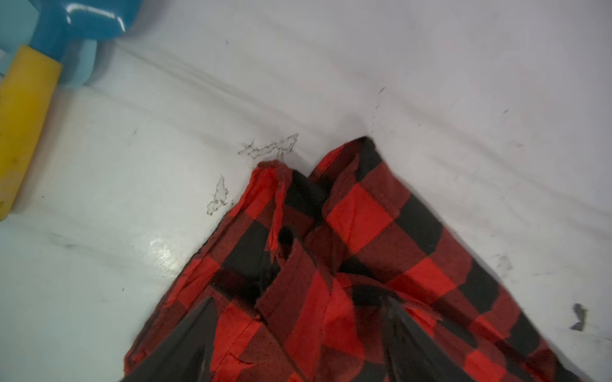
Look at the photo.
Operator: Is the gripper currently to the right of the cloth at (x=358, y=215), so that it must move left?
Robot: no
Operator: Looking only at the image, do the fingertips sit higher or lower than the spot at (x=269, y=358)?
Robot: The fingertips are higher in the image.
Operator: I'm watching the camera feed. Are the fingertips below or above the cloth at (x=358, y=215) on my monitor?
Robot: In the picture, the fingertips are below the cloth at (x=358, y=215).
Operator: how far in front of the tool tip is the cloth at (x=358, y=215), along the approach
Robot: About 7.6 cm along the axis.
